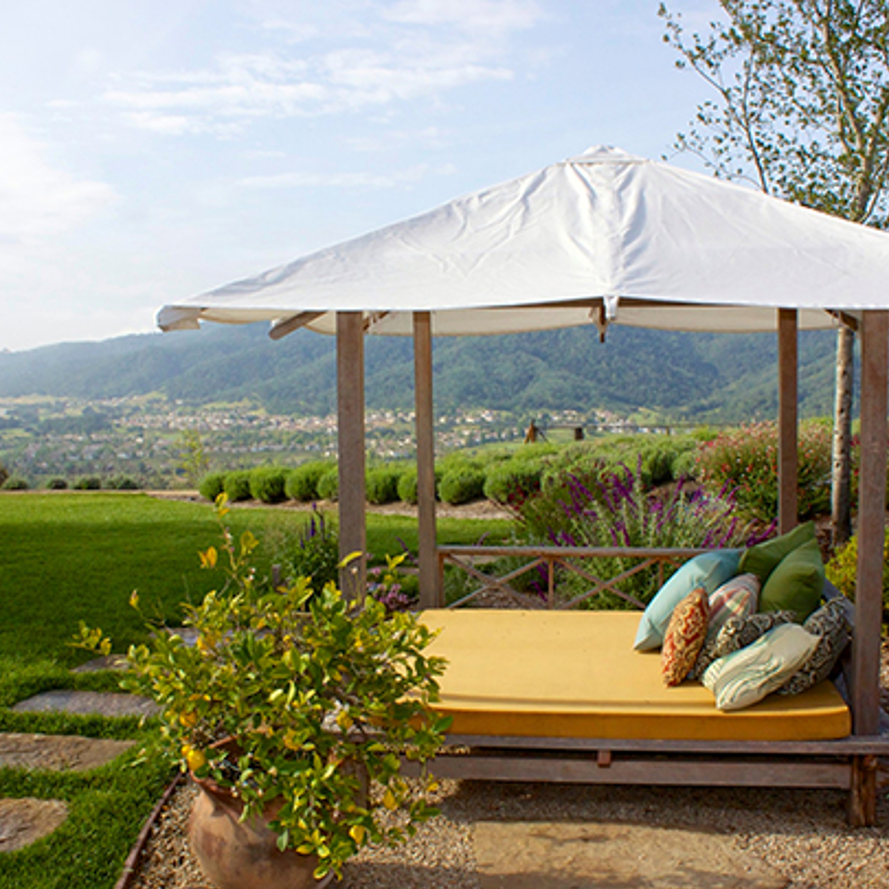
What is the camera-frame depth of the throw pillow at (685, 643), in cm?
352.0
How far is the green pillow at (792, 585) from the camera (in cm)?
359.0
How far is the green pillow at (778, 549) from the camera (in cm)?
402.7
